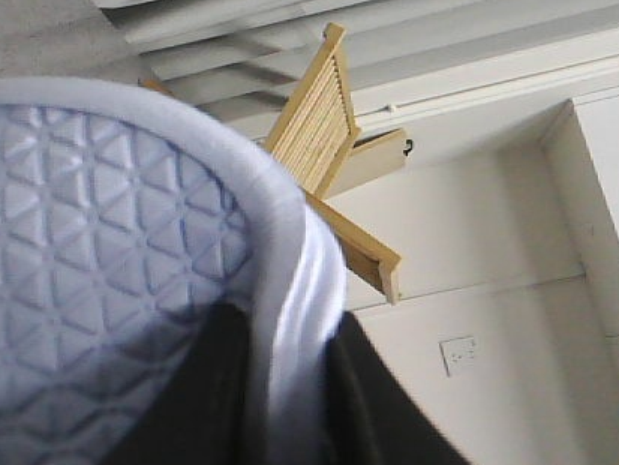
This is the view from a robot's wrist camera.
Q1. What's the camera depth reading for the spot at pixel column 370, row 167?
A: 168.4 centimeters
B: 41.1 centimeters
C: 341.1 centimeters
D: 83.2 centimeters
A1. A

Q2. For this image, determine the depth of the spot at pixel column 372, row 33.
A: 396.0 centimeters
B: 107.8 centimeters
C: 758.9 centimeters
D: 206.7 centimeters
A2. B

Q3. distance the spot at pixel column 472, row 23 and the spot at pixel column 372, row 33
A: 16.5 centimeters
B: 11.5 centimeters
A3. A

